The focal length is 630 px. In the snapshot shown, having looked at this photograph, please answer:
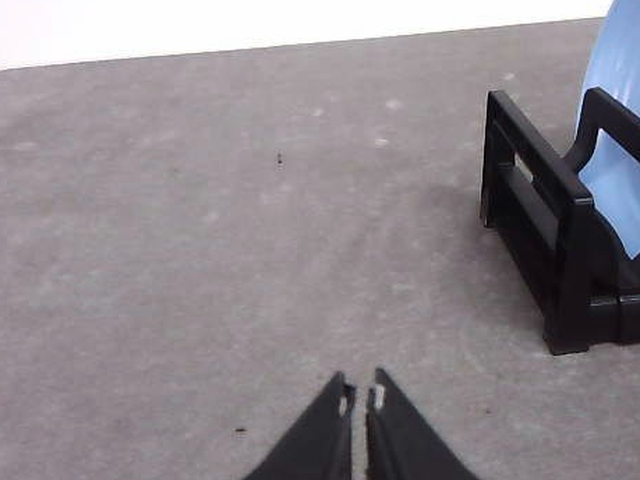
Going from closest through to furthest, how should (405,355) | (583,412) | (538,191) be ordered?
(583,412), (405,355), (538,191)

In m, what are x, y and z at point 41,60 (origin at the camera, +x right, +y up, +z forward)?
(-0.297, 0.192, 0.701)

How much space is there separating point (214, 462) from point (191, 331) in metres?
0.08

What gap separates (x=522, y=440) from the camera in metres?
0.24

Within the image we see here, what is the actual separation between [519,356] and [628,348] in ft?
0.16

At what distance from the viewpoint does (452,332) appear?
11.57 inches

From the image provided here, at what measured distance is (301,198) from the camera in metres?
0.41

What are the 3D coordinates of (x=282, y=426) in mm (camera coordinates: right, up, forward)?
(-15, -76, 259)

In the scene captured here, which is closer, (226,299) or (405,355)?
(405,355)

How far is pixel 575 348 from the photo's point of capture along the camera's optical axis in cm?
27.4

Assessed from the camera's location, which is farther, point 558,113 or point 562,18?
point 562,18

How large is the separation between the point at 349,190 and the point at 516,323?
159 mm

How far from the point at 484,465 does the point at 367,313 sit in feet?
0.33

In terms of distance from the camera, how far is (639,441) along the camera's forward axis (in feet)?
0.77

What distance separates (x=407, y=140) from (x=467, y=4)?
0.28 metres

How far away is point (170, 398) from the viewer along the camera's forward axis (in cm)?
27.9

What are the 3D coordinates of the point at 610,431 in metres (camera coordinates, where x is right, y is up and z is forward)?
(0.111, -0.074, 0.238)

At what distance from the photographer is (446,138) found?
46.5 cm

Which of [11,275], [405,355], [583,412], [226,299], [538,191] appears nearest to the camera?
[583,412]

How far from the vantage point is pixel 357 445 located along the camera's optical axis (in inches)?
4.13

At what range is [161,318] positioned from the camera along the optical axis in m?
0.33

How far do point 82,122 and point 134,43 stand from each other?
16.9cm
